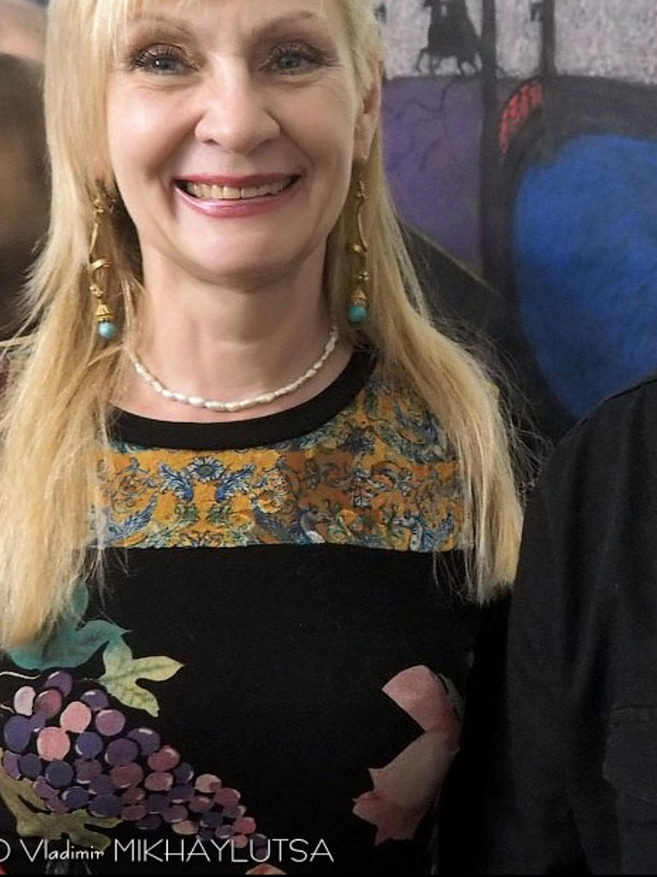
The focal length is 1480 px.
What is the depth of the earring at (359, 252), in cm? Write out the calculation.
Edge pixels: (358, 176), (357, 329)
True span: about 8.8 cm
Span in the image = sqrt((358 - 357)^2 + (329 - 176)^2) = 153 px
Depth = focal length * true span / span in the image = 1480 * 8.8 / 153 = 85.1 cm
